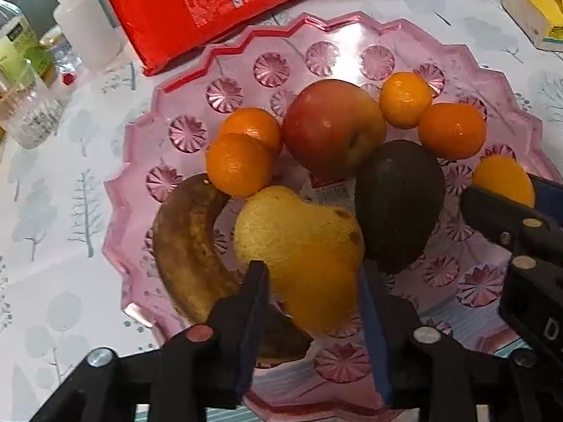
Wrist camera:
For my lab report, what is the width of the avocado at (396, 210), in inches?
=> 2.1
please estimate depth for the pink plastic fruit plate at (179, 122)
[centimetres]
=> 22.7
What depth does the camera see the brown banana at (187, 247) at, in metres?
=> 0.152
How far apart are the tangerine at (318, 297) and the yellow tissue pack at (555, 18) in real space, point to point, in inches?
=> 15.7
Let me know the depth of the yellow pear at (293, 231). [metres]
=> 0.160
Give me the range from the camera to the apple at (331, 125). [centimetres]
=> 20.6
